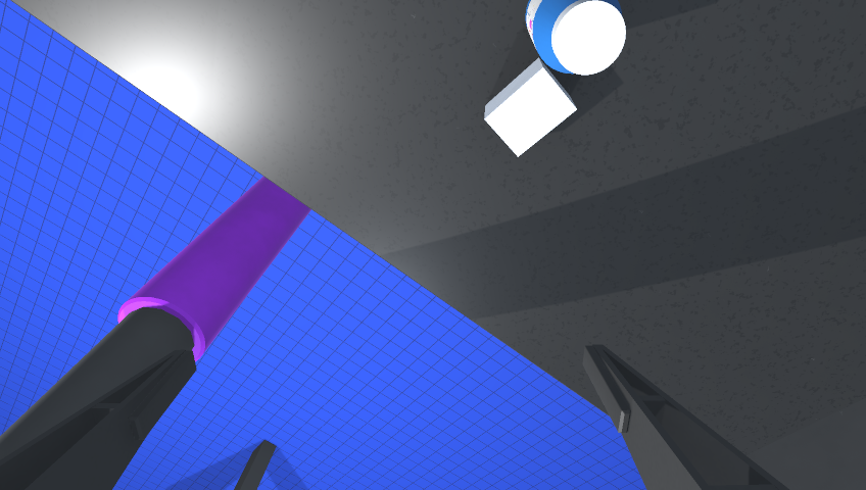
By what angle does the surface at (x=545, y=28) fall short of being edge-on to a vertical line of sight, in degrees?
19°.
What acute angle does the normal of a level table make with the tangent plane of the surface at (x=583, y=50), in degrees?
90°.
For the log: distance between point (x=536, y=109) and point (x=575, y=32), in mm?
101 mm.
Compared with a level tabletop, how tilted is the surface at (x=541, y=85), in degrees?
0°.
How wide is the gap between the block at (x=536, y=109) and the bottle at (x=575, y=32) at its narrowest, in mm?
7 mm.
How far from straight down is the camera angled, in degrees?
31°.
